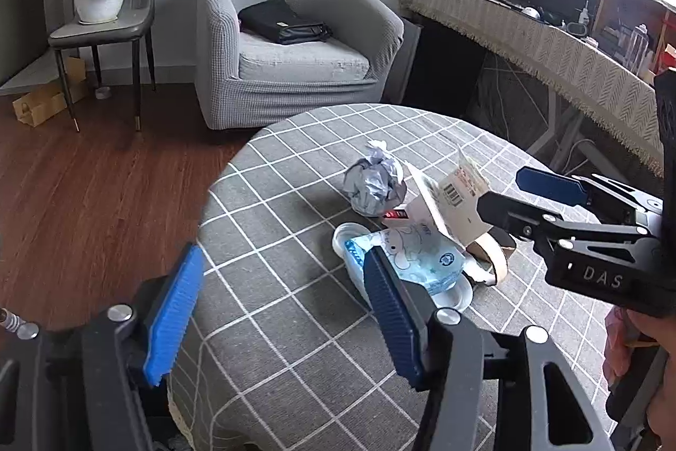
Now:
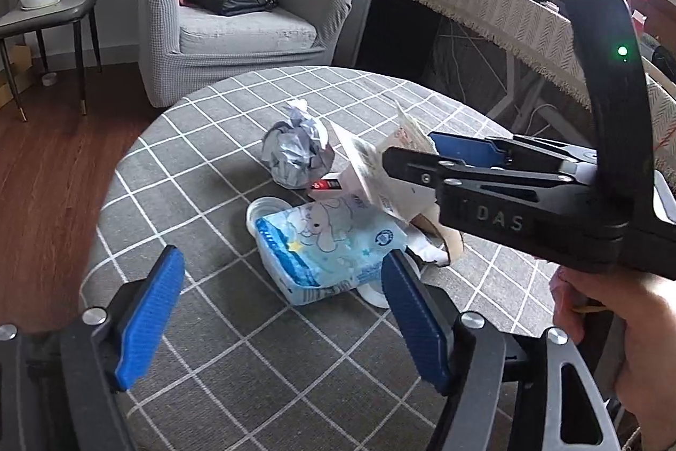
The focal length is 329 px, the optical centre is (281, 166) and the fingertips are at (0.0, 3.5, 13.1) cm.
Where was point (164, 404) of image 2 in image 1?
[264, 392]
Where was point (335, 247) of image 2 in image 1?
[409, 265]
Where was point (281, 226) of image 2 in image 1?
[366, 247]
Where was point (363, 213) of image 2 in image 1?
[430, 238]
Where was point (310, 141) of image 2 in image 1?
[389, 177]
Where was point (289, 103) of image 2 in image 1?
[369, 142]
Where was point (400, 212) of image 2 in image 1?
[459, 239]
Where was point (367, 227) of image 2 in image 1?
[432, 250]
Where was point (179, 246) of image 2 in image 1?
[275, 261]
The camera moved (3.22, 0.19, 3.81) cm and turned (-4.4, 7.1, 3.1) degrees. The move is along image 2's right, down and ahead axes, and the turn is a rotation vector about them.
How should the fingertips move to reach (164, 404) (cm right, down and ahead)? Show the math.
Same point in image 1: (264, 392)
Lens distortion: too large to triangulate
Estimated depth: about 11.4 cm
Right of the camera: about -5.3 cm
Down from the camera: about 10.9 cm
From the fingertips = (right, down, depth) - fingertips = (-5.3, 10.9, 11.4) - (0.0, 3.5, 13.1) = (-5.3, 7.4, -1.7) cm
Between the fingers? no
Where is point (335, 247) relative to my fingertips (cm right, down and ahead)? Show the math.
Same point in image 1: (409, 265)
Lens distortion: too large to triangulate
Estimated depth: about 17.1 cm
Right of the camera = (x - centre x) * depth / focal length = (335 - 281) * 17.1 / 329 = 2.8 cm
Down from the camera = (y - centre y) * depth / focal length = (247 - 166) * 17.1 / 329 = 4.2 cm
From the fingertips = (right, down, depth) - fingertips = (2.8, 4.2, 17.1) - (0.0, 3.5, 13.1) = (2.8, 0.7, 4.0) cm
Between the fingers? no
